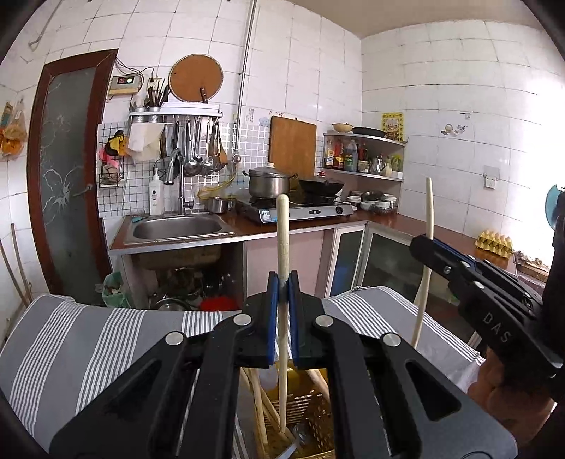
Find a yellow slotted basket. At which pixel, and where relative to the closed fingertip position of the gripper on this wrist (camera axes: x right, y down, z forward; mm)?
(313, 405), offset (36, 173, 53)

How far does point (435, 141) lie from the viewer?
1389mm

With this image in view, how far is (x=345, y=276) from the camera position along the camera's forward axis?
1517 millimetres

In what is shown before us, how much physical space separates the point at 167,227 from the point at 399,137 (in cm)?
198.8

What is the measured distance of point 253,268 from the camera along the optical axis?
42.72 inches

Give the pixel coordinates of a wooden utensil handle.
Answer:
(282, 226)

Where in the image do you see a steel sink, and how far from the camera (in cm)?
(180, 227), 107.3 cm

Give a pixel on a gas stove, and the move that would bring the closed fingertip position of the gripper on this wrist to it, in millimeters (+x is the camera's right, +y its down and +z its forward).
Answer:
(303, 209), offset (122, -121, 1101)

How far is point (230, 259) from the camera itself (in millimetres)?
1154

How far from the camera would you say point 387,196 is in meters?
1.750

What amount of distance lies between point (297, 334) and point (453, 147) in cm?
192.6

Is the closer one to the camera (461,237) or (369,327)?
(369,327)

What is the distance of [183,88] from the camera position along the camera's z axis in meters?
1.096

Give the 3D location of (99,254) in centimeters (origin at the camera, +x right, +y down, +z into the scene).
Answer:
(-123.2, 19.6, 107.5)

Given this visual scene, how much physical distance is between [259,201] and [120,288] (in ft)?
3.425

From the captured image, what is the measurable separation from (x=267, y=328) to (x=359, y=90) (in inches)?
98.30

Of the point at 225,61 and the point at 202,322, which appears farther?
the point at 225,61

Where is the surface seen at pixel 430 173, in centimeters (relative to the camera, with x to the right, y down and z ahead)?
(124.7, -43.0, 148.9)

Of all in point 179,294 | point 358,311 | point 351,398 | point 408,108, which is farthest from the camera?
point 408,108

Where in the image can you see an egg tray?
(494,242)

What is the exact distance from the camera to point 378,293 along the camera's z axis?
0.554 m

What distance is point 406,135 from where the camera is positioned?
63.52 inches
